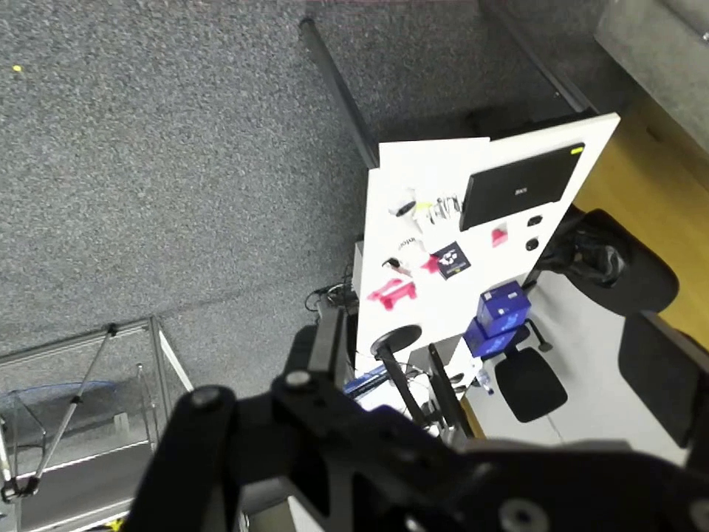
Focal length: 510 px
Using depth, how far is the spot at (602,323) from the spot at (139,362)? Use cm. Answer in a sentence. The distance from the spot at (602,323) to the spot at (139,362) is 294.1 centimetres.
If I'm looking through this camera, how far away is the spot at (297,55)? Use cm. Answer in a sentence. Along the camera's viewing axis, the spot at (297,55) is 173.4 centimetres out.
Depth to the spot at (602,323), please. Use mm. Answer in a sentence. The spot at (602,323) sits 3331 millimetres from the camera.
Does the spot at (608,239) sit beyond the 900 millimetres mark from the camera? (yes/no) yes
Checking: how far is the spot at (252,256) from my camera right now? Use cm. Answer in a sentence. The camera sees the spot at (252,256) at a depth of 255.9 centimetres.
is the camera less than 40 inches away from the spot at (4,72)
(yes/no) no
